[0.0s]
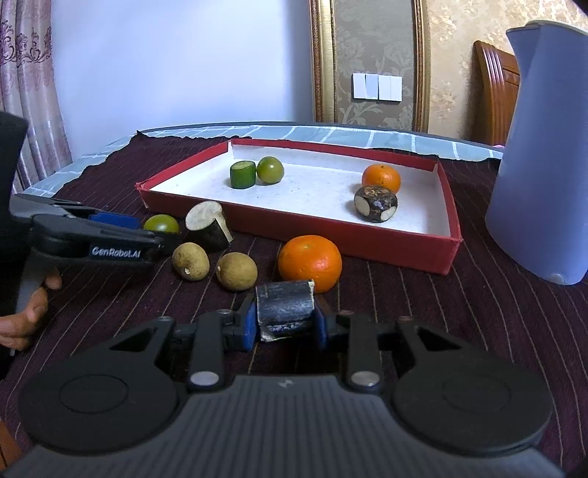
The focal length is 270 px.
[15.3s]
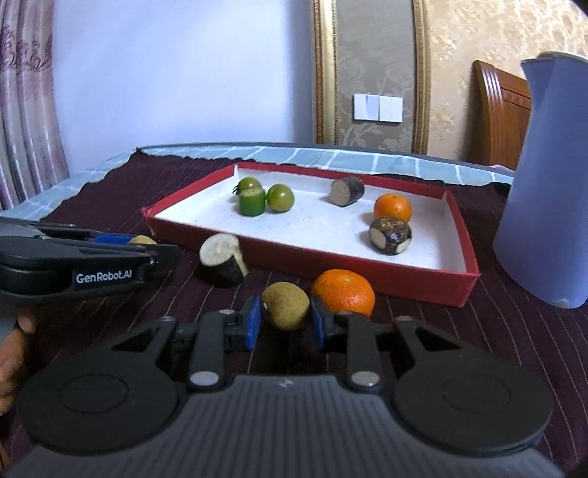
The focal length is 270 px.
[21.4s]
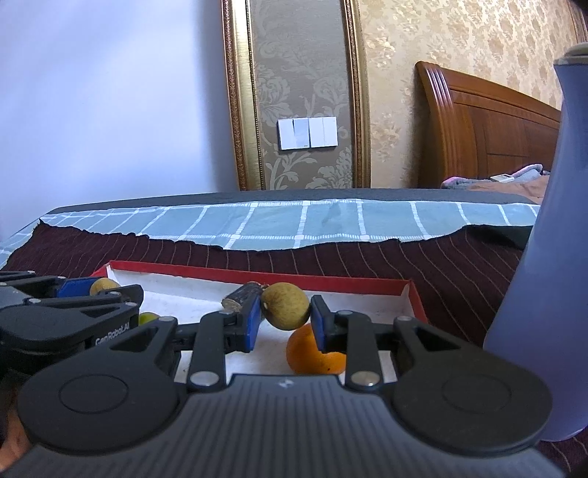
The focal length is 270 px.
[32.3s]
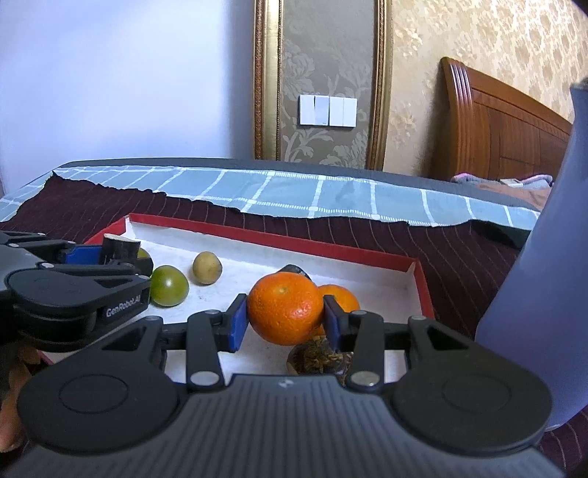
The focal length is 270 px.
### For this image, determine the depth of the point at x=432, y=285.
Seen from the camera, the point at x=432, y=285 lies at a depth of 24.2 centimetres.

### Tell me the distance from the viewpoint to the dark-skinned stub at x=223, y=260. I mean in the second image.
The range from the camera to the dark-skinned stub at x=223, y=260 is 20.2 centimetres.

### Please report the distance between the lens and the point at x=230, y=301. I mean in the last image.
The point at x=230, y=301 lies at roughly 22.3 centimetres from the camera.

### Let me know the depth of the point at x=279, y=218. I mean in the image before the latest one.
Along the camera's viewing axis, the point at x=279, y=218 is 42.7 centimetres out.

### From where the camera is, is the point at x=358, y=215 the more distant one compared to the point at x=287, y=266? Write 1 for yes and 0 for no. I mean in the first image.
1

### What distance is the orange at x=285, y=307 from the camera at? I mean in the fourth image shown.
Looking through the camera, the orange at x=285, y=307 is about 12.1 centimetres away.

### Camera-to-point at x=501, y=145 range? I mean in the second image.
From where the picture was taken, the point at x=501, y=145 is about 74.5 centimetres away.

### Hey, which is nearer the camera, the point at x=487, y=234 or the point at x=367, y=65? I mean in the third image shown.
Of the point at x=487, y=234 and the point at x=367, y=65, the shallower in depth is the point at x=487, y=234.

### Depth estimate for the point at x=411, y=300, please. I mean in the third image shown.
Seen from the camera, the point at x=411, y=300 lies at a depth of 19.9 centimetres.

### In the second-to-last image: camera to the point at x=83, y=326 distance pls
In camera coordinates, the point at x=83, y=326 has a depth of 8.3 centimetres.

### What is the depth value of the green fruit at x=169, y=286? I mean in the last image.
Relative to the camera, the green fruit at x=169, y=286 sits at a depth of 20.4 centimetres.

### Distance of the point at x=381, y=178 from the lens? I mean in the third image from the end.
The distance between the lens and the point at x=381, y=178 is 34.2 centimetres.

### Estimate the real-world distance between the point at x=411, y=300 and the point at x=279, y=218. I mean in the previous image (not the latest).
In the real scene, the point at x=411, y=300 and the point at x=279, y=218 are separated by 26.4 centimetres, point to point.

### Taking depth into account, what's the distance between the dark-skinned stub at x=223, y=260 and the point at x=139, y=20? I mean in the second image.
The segment joining the dark-skinned stub at x=223, y=260 and the point at x=139, y=20 has a length of 121.7 centimetres.

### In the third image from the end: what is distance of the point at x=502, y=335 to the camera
The point at x=502, y=335 is at a depth of 14.5 centimetres.

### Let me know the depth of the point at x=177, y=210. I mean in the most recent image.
In camera coordinates, the point at x=177, y=210 has a depth of 36.8 centimetres.

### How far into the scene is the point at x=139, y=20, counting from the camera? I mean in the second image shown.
The depth at the point at x=139, y=20 is 76.1 centimetres.

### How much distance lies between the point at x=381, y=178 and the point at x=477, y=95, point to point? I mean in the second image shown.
The direct distance between the point at x=381, y=178 and the point at x=477, y=95 works out to 90.8 centimetres.

